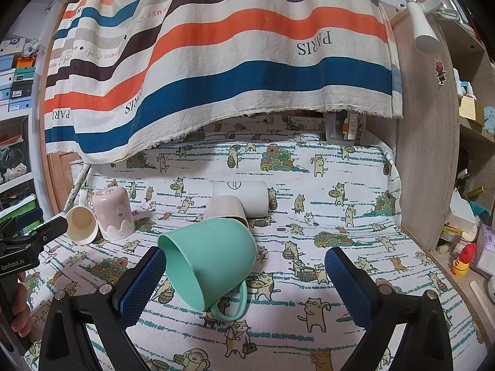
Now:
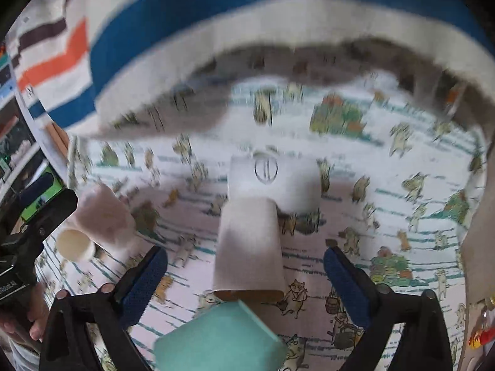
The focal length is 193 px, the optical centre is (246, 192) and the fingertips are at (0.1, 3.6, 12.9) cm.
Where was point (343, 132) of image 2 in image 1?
[281, 167]
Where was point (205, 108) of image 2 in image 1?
[198, 157]
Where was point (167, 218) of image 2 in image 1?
[162, 224]
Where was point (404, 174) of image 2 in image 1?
[328, 187]
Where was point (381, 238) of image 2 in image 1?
[321, 229]
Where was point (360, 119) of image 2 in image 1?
[290, 157]
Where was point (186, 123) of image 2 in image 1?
[183, 168]
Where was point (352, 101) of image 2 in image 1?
[284, 147]
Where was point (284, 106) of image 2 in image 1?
[245, 154]
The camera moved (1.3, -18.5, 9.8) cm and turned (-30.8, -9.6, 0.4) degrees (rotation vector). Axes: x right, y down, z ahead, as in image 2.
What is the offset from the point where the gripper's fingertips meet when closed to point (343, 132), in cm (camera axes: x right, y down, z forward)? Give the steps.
In image 1: (281, 167)
Lens distortion: too large to triangulate
Depth: about 22.4 cm
Right of the camera: about 12.9 cm
Down from the camera: about -8.0 cm
From the fingertips = (right, down, depth) - fingertips = (12.9, -8.0, 22.4) - (0.1, 3.6, 12.9) = (12.8, -11.6, 9.5) cm
If I closed now, would that point be between the fingertips? no
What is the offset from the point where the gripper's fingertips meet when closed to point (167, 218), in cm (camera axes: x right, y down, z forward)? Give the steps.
In image 1: (162, 224)
Lens distortion: small
Without the rotation = (162, 224) rotated by (30.8, 9.6, -0.4) degrees = (195, 118)
Parallax in y = 118 - 218 = -100 px
Pixels from centre = 118 - 192 = -74 px
Depth = (focal length * move down - pixels from centre * move ahead) / parallax = (193 * (-18.5) - (-74) * 9.8) / (-100) = (-3570.5 - (-725.2)) / (-100) = -2845.3 / (-100) = 28.5 cm
Right of the camera: about -12.4 cm
Down from the camera: about 4.2 cm
From the fingertips = (right, down, depth) - fingertips = (-12.4, 4.2, 28.5) - (0.1, 3.6, 12.9) = (-12.5, 0.6, 15.6) cm
If I closed now, would that point be between the fingertips? no
